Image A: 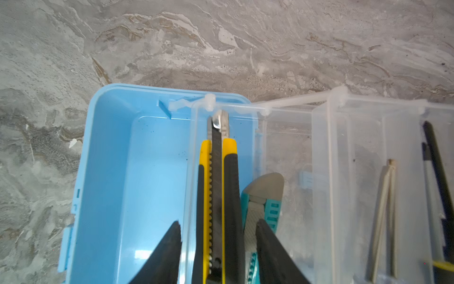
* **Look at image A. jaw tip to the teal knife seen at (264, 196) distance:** 5.2cm.
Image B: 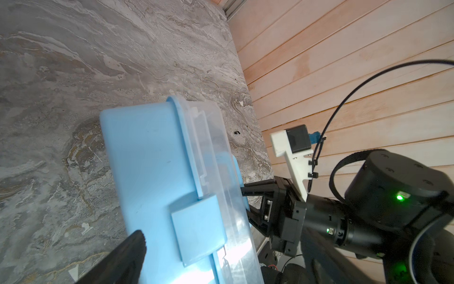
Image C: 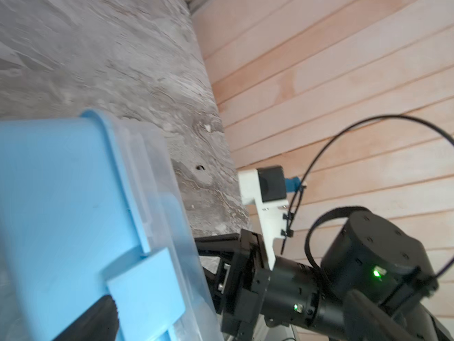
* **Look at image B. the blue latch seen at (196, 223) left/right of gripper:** Left.
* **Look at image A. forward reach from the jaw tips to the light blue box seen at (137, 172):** 10.5cm.
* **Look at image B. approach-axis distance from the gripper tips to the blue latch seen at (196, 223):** 4.8cm.
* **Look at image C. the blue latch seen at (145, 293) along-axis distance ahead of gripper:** 4.8cm.
